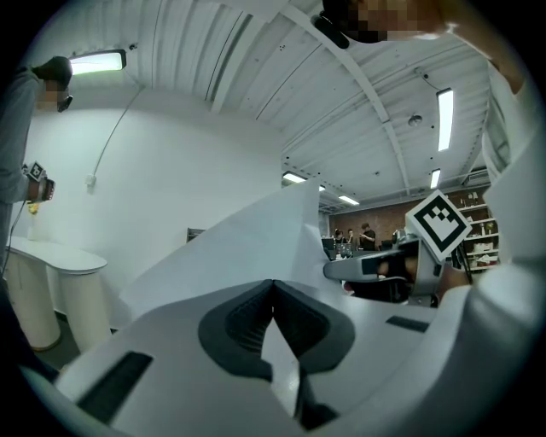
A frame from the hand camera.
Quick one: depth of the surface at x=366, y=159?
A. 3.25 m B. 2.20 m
B.
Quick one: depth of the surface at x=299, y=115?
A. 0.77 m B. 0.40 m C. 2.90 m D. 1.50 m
D.
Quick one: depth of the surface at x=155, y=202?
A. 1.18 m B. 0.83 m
B.
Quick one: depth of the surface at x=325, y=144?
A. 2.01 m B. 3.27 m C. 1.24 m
A.
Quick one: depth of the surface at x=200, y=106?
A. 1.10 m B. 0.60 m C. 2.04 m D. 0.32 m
A.
